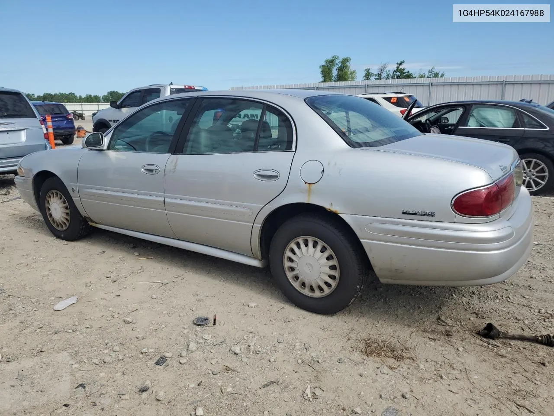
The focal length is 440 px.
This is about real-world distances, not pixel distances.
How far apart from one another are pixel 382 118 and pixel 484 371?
2.08 meters

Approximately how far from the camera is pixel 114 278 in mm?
3945

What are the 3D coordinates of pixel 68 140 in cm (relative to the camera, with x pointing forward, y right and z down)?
(1619, -769, -248)

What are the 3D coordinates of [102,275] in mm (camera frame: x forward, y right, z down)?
(4016, -1591, 615)

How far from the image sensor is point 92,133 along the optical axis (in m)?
4.32

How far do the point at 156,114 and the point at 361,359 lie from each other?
2779mm

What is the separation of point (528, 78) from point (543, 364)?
65.9ft

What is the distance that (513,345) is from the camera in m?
2.77

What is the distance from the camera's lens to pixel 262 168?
319 centimetres

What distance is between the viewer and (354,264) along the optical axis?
2.92 meters

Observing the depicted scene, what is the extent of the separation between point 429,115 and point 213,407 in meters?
7.78

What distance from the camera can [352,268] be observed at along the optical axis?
9.62 feet

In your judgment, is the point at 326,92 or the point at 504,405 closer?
the point at 504,405

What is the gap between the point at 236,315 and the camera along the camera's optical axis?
128 inches

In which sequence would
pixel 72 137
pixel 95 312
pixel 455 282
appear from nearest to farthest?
pixel 455 282 → pixel 95 312 → pixel 72 137

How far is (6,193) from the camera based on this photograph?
25.4ft

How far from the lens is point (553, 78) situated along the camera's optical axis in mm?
18562

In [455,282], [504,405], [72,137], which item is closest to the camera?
[504,405]

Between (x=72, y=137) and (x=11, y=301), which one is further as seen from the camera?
(x=72, y=137)

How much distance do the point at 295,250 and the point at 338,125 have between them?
95 centimetres

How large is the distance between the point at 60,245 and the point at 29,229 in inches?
39.7

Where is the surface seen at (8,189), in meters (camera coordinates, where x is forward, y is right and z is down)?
(8.20, -5.00, -0.35)

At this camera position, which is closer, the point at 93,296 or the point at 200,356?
the point at 200,356
